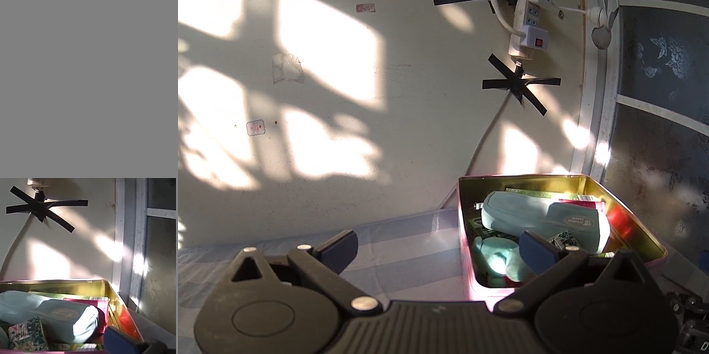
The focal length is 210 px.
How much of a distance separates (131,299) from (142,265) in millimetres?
123

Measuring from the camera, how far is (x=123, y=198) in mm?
618

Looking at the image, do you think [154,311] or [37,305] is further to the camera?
[154,311]

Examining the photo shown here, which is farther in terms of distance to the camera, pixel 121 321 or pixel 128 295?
pixel 128 295

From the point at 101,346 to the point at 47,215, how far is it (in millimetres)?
367

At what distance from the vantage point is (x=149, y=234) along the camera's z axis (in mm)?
614

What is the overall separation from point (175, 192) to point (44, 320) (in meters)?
0.451

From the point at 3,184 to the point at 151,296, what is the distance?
527 millimetres

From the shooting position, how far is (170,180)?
1.673 ft

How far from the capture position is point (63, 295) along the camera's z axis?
19.02 inches

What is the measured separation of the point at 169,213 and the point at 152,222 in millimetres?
71

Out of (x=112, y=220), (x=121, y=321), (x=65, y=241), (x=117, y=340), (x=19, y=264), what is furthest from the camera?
(x=112, y=220)

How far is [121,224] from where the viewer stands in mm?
643

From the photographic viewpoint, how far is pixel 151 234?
2.000 ft

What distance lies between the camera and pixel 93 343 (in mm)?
350

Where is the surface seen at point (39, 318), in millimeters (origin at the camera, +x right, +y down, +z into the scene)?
(-79, 88, 339)

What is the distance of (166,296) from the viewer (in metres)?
0.580

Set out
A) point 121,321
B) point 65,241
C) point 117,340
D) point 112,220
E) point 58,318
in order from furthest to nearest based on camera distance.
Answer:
1. point 112,220
2. point 65,241
3. point 121,321
4. point 58,318
5. point 117,340

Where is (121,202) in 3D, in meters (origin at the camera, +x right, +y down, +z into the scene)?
(0.107, -0.194, 0.624)

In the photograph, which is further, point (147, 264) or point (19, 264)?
point (147, 264)

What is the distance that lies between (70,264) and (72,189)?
0.710 ft

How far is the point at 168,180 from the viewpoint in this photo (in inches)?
20.27

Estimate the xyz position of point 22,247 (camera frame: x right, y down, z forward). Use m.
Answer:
(-0.170, -0.050, 0.534)
